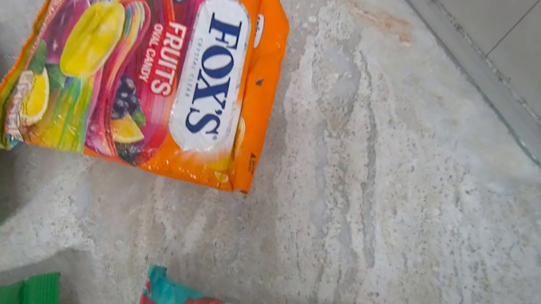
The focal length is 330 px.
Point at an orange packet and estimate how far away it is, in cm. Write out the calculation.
Position in the image: (142, 80)
Endpoints: (25, 45), (275, 93)
Size in pixels = √((275 − 25)² + (93 − 45)²) = 255 px
Physical size ≈ 15.6 cm
Depth = focal length × physical size / size in pixels = 330 × 15.6 / 255 = 20.2 cm
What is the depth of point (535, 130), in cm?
22.4
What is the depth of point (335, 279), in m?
0.172
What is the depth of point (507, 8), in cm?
25.1
